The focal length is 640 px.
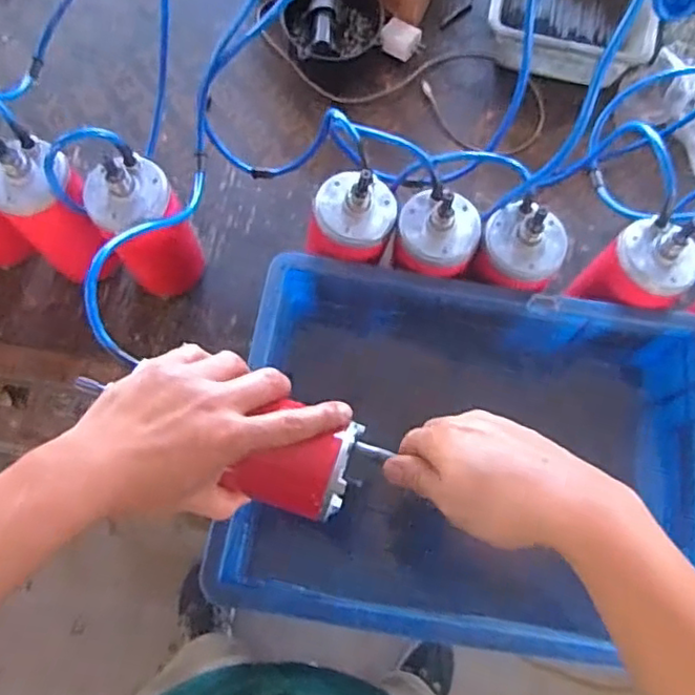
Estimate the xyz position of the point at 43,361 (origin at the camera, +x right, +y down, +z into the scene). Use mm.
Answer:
(-330, 15, 712)

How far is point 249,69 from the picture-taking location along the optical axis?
0.813 m

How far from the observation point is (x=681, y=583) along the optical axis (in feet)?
1.042

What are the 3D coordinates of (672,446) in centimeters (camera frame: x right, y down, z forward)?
(29.4, 8.9, 57.6)

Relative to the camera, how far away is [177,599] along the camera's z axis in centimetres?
130.7

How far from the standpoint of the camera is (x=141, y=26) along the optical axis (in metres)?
0.794

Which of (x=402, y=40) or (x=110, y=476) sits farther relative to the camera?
(x=402, y=40)

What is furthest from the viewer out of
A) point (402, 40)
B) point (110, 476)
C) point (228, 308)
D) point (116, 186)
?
point (402, 40)

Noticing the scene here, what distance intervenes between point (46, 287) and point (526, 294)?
0.507 m

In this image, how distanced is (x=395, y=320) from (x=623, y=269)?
0.706ft

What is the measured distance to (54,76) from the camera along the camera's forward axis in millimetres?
776

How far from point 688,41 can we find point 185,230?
2.257 feet

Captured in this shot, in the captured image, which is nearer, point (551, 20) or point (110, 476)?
point (110, 476)

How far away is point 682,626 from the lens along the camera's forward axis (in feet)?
1.028

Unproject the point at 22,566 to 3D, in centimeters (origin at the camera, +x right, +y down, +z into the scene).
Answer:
(-17.9, 12.1, 36.7)

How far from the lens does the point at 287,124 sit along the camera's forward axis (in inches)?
30.86

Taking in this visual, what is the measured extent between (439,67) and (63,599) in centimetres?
121.4

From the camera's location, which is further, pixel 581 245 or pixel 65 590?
pixel 65 590

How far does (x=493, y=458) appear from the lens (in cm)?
38.4

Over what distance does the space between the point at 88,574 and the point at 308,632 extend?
458 mm

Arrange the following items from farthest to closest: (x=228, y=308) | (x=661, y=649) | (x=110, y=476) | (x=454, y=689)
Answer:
(x=454, y=689), (x=228, y=308), (x=110, y=476), (x=661, y=649)

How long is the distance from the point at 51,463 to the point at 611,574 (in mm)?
317

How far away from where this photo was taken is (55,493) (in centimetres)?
37.7
